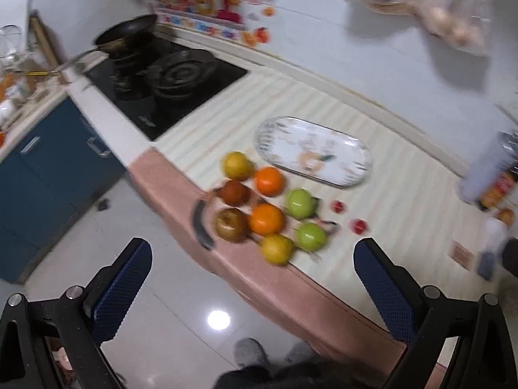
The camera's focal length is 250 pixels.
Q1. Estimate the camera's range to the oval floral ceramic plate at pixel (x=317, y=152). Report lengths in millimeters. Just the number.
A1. 560

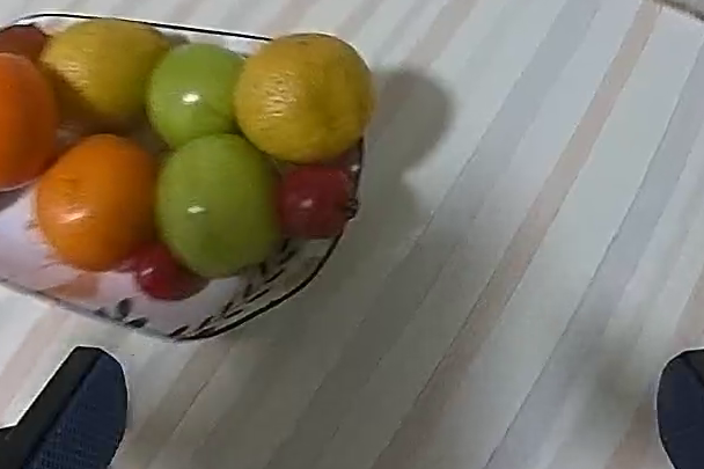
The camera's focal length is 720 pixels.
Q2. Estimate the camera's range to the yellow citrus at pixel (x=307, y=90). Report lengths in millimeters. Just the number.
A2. 282

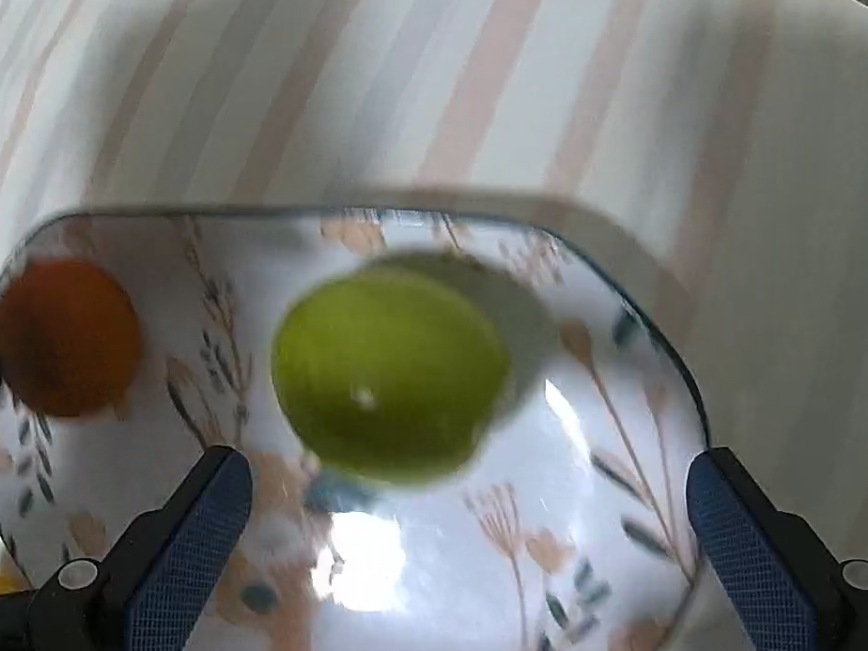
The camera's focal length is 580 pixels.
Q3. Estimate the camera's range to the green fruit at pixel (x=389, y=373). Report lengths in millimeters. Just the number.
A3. 122

